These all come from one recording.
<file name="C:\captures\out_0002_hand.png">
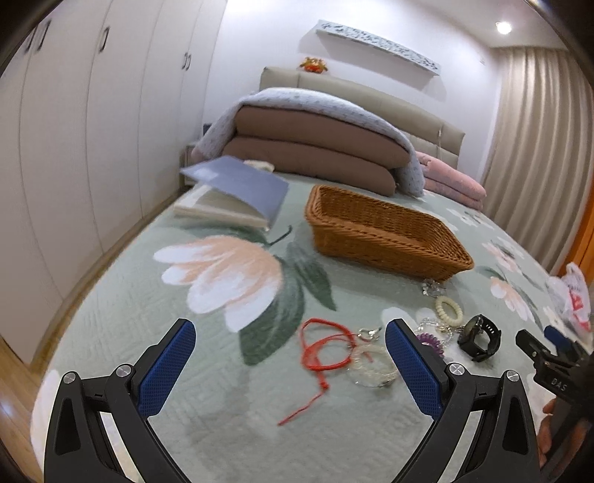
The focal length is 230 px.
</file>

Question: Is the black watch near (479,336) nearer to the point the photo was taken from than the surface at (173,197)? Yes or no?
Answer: yes

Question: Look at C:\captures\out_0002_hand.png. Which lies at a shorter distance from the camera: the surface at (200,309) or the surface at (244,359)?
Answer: the surface at (244,359)

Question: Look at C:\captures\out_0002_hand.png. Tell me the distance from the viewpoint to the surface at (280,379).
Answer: 171 mm

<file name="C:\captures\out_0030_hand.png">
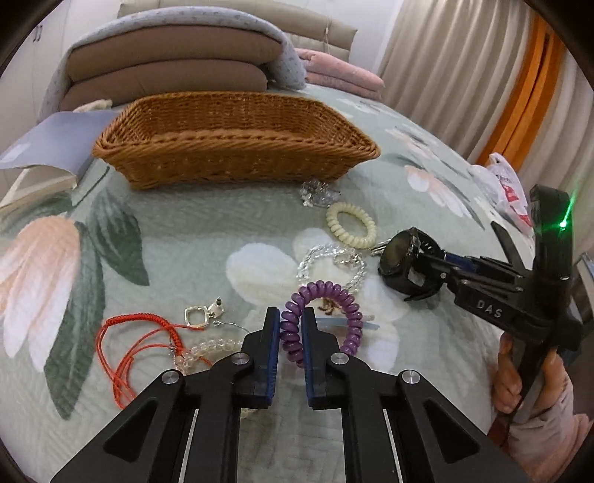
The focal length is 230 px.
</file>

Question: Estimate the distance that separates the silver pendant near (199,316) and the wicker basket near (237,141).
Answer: 130 mm

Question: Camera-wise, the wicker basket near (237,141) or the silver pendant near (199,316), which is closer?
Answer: the silver pendant

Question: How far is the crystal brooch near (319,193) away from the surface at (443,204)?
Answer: 268 mm

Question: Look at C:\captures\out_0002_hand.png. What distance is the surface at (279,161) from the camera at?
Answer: 696 mm

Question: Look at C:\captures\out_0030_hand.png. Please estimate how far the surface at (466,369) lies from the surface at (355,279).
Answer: 141 mm

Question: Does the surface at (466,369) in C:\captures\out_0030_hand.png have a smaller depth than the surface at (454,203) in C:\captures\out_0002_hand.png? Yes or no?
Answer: yes

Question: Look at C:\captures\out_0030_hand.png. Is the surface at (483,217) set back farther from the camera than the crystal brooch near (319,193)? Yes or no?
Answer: yes

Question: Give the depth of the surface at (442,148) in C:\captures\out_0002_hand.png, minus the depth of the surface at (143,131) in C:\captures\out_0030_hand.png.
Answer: 1389 mm

